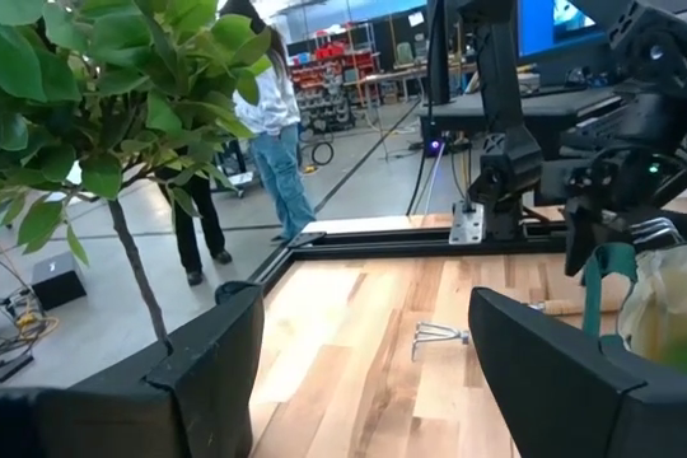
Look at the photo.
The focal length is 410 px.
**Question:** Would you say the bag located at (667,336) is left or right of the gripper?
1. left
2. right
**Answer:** 2. right

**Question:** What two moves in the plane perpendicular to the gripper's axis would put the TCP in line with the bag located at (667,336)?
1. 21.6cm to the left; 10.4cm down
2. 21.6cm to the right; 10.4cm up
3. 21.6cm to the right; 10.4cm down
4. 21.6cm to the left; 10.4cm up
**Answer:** 3. 21.6cm to the right; 10.4cm down

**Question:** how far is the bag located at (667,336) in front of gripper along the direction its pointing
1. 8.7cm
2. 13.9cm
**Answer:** 2. 13.9cm

